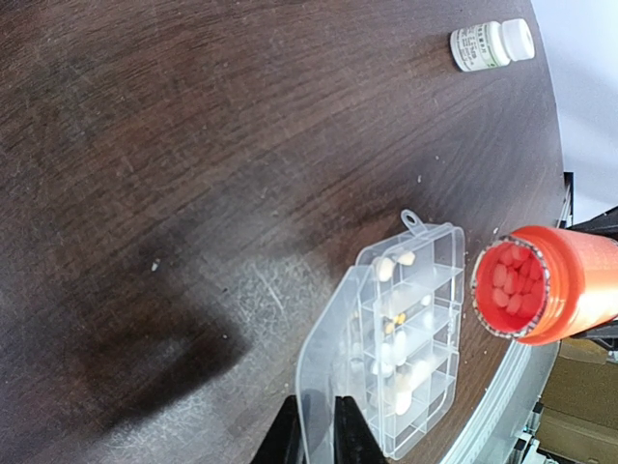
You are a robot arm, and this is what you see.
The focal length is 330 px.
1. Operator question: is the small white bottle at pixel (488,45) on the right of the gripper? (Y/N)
Y.
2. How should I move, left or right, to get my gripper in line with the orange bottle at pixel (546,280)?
Right.
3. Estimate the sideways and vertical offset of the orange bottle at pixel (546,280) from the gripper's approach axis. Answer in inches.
Right: 3.1 inches, then up: 1.4 inches.
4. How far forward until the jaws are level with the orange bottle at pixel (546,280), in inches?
Approximately 0.8 inches.
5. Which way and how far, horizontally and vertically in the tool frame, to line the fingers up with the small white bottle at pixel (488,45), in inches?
Right: 3.9 inches, then up: 5.1 inches.
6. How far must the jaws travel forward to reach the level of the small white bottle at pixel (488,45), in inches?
Approximately 4.9 inches.
